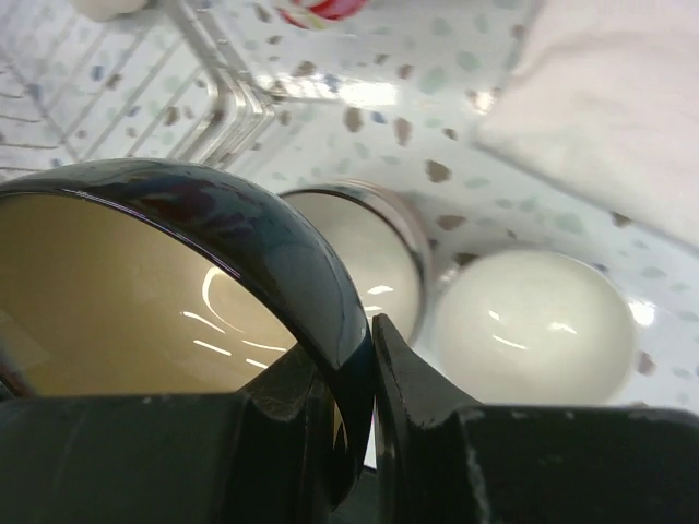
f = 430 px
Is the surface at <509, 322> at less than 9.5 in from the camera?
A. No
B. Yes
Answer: A
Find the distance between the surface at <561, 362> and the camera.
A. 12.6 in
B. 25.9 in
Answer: A
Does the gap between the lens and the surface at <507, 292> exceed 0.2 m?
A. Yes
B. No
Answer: A
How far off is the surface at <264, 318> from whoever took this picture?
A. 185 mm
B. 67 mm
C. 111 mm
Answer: A
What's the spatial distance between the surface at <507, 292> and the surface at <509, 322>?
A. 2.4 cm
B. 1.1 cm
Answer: A
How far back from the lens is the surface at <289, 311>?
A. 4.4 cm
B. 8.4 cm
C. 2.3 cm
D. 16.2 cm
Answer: B
